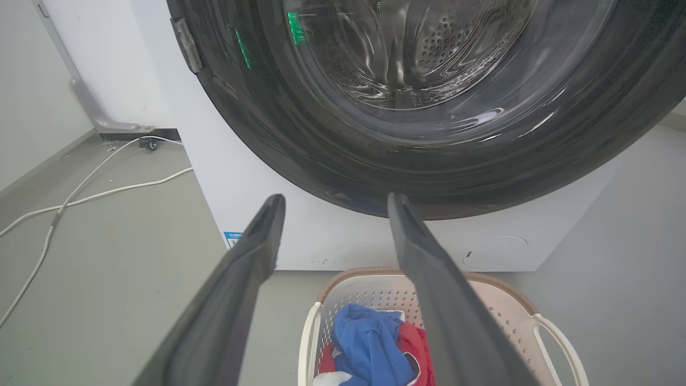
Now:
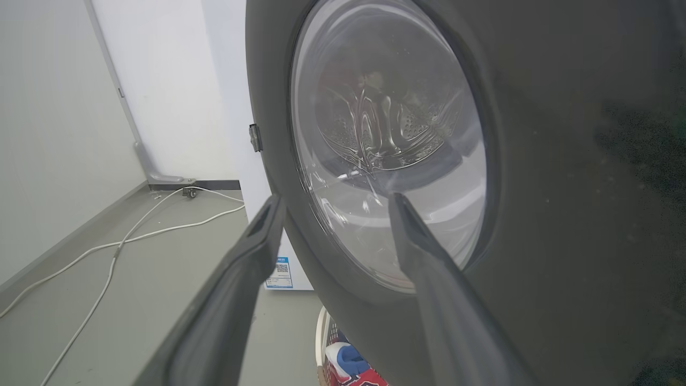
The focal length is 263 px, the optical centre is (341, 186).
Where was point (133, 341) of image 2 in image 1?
[67, 338]
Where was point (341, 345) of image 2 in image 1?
[338, 381]
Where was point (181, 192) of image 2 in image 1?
[137, 142]
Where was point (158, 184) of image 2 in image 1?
[110, 133]
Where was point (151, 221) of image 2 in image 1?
[100, 178]
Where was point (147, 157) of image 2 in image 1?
[91, 99]
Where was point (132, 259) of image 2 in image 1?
[73, 227]
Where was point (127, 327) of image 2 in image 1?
[62, 318]
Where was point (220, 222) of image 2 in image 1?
[184, 180]
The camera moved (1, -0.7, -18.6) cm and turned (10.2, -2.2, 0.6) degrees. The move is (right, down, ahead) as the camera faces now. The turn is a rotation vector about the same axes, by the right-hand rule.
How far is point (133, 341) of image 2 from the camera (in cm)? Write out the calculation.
In image 1: (67, 338)
Lens distortion: too large to triangulate
Estimated depth ≈ 59.7 cm
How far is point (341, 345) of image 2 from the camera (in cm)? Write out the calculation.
In image 1: (338, 381)
Lens distortion: small
Without the rotation = (338, 381) rotated by (-10.2, 2.2, -0.6) degrees = (351, 466)
Disparity in y = 466 − 345 = 121 px
Pixels from centre = 466 − 186 = 280 px
Depth = (focal length × move down − pixels from centre × move ahead) ÷ disparity = (263 × (-0.7) − 280 × (-18.6)) ÷ 121 = (-184.1 − (-5208)) ÷ 121 = 5023.9 ÷ 121 = 41.5 cm
